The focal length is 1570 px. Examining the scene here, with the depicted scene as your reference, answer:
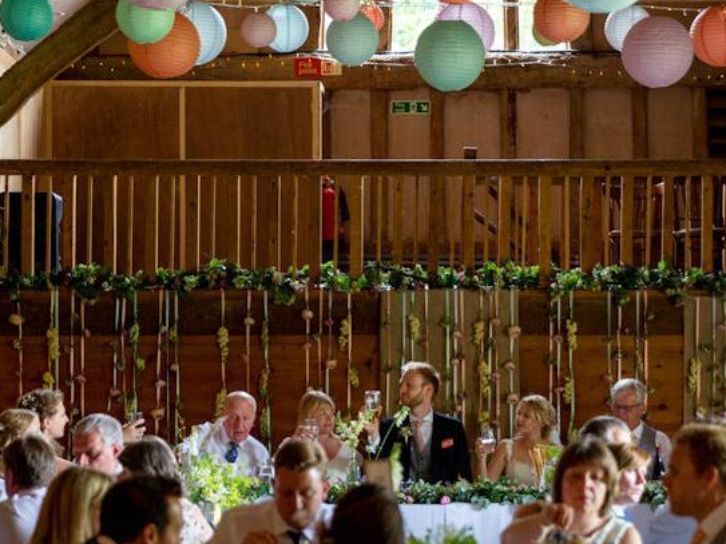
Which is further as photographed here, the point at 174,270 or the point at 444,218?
the point at 444,218

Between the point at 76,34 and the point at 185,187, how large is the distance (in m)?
1.44

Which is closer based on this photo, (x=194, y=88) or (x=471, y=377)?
(x=471, y=377)

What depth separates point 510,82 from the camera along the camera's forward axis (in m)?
15.4

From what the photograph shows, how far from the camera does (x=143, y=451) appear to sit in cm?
591

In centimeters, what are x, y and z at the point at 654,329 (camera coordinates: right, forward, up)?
(205, 1099, -40)

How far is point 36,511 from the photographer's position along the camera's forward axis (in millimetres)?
5623

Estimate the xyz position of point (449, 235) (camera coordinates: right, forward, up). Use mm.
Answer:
(821, 14869, 341)

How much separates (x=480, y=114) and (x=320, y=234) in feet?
14.6

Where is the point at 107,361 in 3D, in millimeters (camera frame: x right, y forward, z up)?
(-1796, 11192, -631)

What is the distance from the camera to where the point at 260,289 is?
11.1m

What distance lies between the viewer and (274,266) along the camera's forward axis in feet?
38.0

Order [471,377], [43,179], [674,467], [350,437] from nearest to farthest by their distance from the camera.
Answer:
[674,467]
[350,437]
[471,377]
[43,179]

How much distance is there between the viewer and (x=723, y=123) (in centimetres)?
1538

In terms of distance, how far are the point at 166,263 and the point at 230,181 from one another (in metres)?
1.07

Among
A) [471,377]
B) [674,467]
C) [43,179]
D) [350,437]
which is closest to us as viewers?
[674,467]

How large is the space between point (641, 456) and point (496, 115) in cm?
986

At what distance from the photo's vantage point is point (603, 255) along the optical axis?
11.4 meters

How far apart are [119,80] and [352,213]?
15.4ft

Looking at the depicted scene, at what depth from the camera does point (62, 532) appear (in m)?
4.47

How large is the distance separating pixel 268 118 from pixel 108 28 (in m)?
3.23

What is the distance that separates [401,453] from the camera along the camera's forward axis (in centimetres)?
842

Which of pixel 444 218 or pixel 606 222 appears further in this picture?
pixel 444 218
